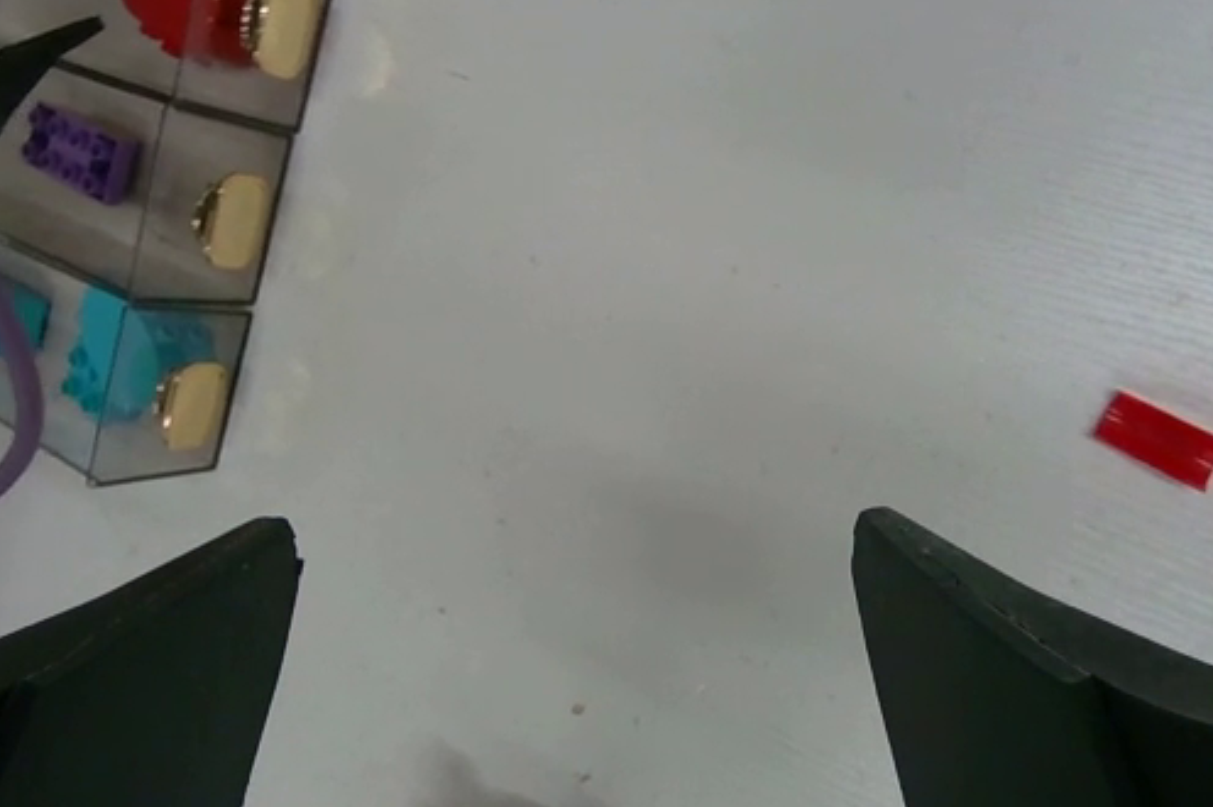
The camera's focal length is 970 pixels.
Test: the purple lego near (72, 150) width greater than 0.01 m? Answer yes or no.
yes

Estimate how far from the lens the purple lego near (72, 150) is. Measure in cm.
approx. 45.3 cm

